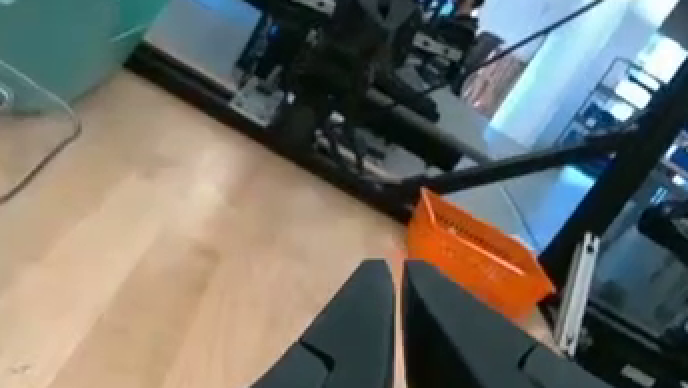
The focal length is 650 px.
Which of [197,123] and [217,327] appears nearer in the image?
[217,327]

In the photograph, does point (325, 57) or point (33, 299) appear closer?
point (33, 299)

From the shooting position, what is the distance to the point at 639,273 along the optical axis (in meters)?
1.087

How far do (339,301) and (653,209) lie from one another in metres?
1.185

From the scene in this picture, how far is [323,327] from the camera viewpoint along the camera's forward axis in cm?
8.0

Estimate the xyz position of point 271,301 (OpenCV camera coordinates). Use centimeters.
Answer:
(-5.2, 7.6, 46.5)

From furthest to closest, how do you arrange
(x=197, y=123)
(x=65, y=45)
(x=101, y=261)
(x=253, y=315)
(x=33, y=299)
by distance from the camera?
(x=197, y=123)
(x=65, y=45)
(x=253, y=315)
(x=101, y=261)
(x=33, y=299)

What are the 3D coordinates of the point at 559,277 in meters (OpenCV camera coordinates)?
(0.270, 0.104, 0.821)

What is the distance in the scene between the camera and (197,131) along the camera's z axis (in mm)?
671

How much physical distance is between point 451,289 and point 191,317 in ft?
1.082

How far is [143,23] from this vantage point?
665mm

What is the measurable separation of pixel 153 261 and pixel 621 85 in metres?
5.045

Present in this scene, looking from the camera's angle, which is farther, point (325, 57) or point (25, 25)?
point (325, 57)

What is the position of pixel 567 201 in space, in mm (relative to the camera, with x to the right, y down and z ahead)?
(294, 9, 859)

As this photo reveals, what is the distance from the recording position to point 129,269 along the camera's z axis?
0.404 m

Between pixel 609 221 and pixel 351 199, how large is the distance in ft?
1.086

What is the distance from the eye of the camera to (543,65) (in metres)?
5.024

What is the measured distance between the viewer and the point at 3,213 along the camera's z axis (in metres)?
0.385

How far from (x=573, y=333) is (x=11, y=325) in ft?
1.985

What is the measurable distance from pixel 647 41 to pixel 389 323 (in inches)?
210.52

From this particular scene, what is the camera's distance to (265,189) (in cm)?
63.3

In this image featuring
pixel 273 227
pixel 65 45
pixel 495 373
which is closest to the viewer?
pixel 495 373

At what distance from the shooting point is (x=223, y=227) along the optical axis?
52.1cm
